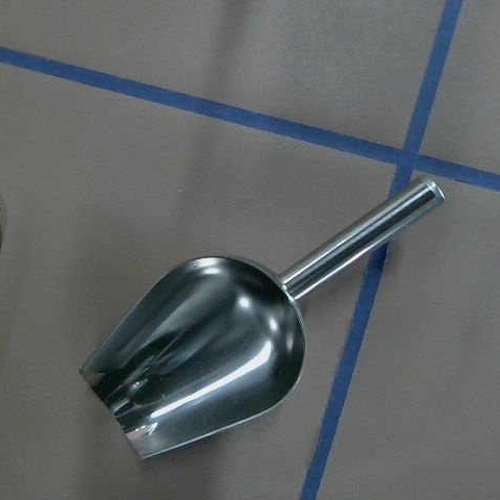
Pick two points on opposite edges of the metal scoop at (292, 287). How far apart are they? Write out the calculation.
Real size ~ 23.0 cm
Endpoints: (113, 416), (436, 185)
Size in the image = sqrt((436 - 113)**2 + (416 - 185)**2) = 397 px
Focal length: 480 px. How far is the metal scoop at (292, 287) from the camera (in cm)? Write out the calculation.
Depth = focal length * real size / size in the image = 480 * 23.0 / 397 = 27.8 cm
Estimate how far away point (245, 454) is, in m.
0.31
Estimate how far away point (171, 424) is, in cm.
29.2
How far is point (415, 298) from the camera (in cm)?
30.0
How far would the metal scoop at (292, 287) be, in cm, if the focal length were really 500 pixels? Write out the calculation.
Depth = focal length * real size / size in the image = 500 * 23.0 / 397 = 29.0 cm
